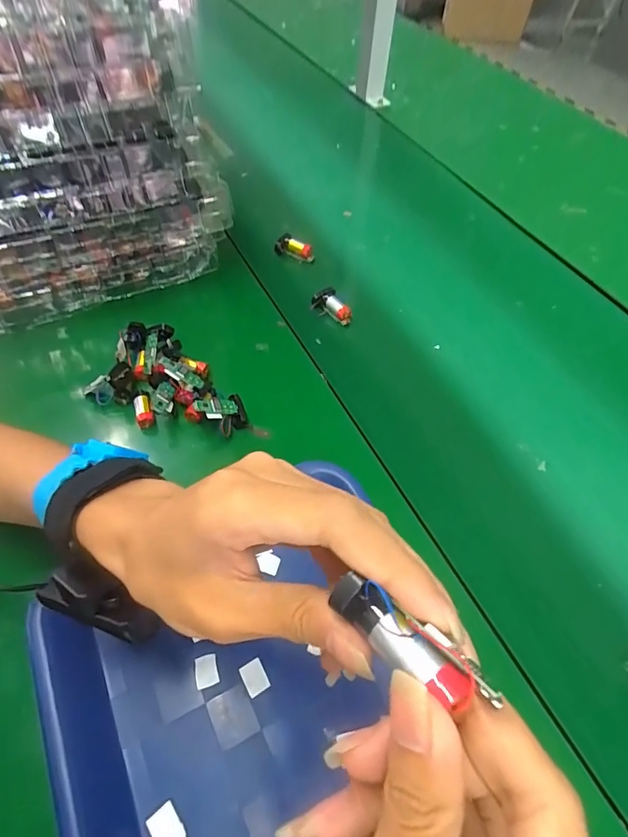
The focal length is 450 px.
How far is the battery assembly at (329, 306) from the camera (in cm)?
53.5
